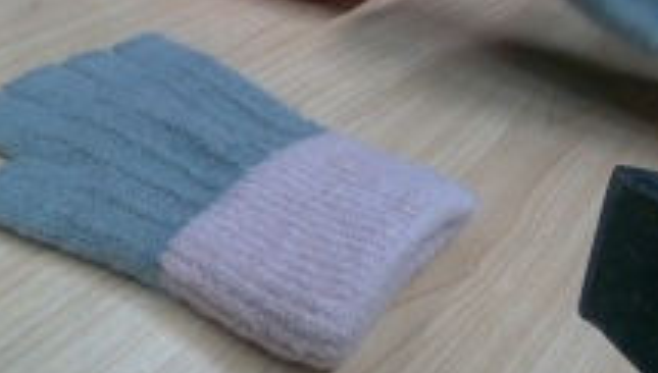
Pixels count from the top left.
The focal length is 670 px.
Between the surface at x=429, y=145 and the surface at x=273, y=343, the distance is 11.4 centimetres.
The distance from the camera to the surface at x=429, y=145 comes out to 24.7 centimetres.
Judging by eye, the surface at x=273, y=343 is 15.8 centimetres from the camera.
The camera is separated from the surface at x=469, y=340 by 17.7 centimetres.
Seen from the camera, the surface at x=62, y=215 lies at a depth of 17.5 centimetres.
